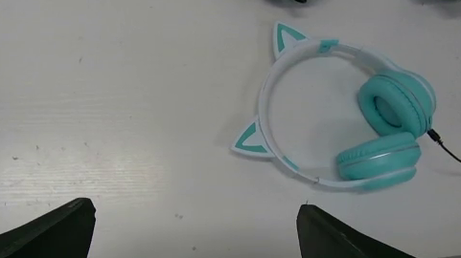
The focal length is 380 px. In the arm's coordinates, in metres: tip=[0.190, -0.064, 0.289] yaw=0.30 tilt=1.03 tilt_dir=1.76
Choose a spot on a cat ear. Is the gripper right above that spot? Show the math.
Cat ear: pixel (250, 143)
Spot straight below the gripper: (160, 215)
Error right in the picture ≈ 0.096 m
Error up in the picture ≈ 0.080 m
Picture right, in the arm's axes = (cos(yaw), sin(yaw)) = (cos(0.30), sin(0.30)) = (0.955, 0.296)
Picture up, in the arm's axes = (-sin(yaw), cos(yaw)) = (-0.296, 0.955)
Move = error right × picture right + error up × picture up = 0.096 × (0.955, 0.296) + 0.080 × (-0.296, 0.955) = (0.068, 0.105) m
New position = tip + move = (0.190, -0.064) + (0.068, 0.105) = (0.258, 0.041) m
Distance to move = √(0.068² + 0.105²) = 0.125 m
Lined up (within 0.02 m)? 0.125 ≥ 0.02, so no
